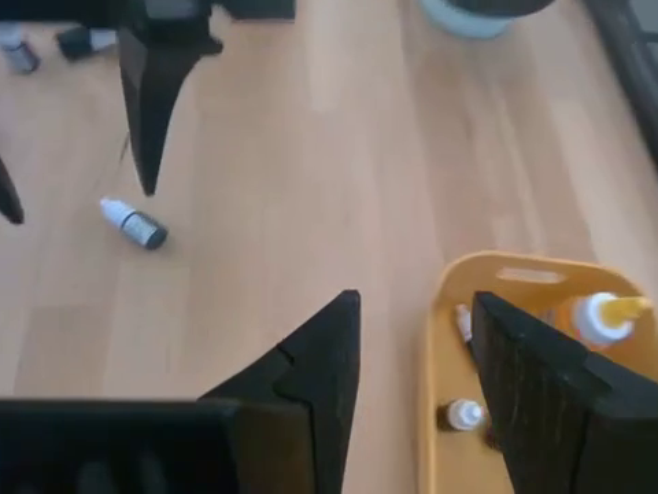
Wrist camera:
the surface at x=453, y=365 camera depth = 0.307 m.
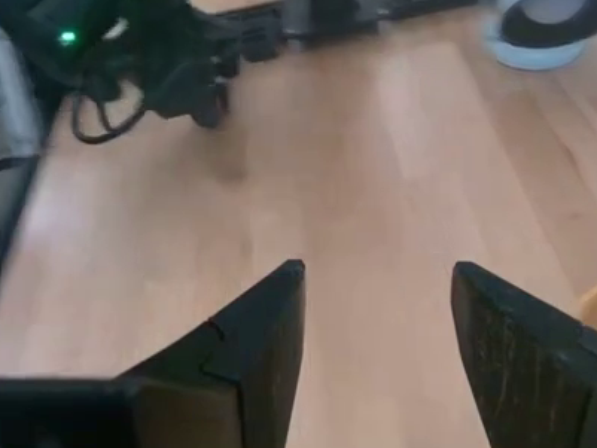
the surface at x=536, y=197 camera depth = 0.383 m.
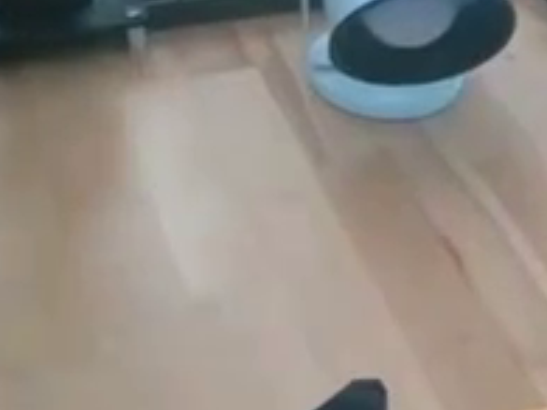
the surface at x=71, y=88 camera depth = 0.611 m.
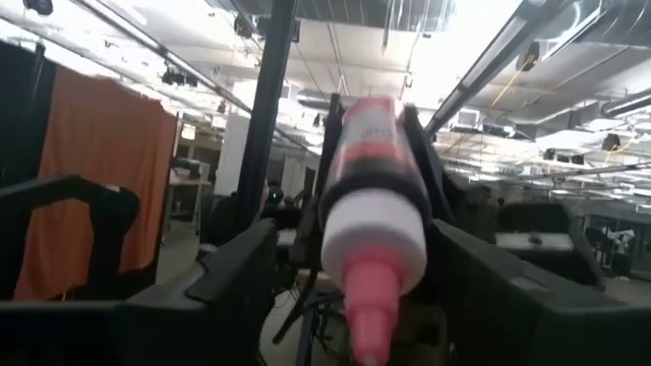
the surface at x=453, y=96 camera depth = 3.461 m.
